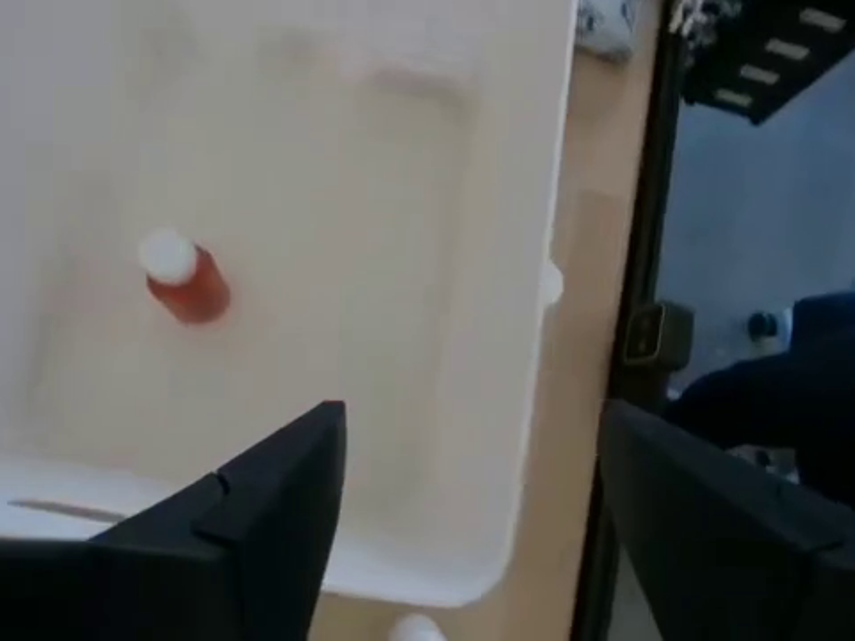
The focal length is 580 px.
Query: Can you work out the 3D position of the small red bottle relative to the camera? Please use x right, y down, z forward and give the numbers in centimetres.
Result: -13.0, -2.5, 35.2
